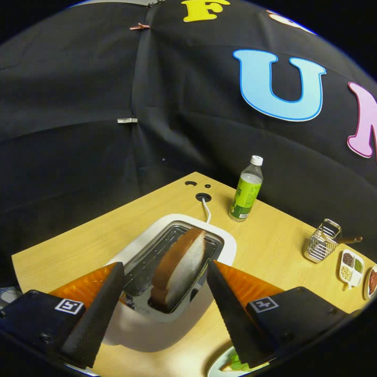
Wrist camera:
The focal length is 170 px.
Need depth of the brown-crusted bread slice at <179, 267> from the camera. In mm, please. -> I'd estimate 122 millimetres.
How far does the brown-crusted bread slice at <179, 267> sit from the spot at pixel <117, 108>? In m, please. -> About 0.869 metres.
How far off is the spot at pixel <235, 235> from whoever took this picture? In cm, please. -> 44.3 centimetres from the camera.
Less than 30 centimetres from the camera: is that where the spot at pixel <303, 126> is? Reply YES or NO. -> NO
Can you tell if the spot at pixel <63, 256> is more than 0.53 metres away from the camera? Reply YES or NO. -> NO
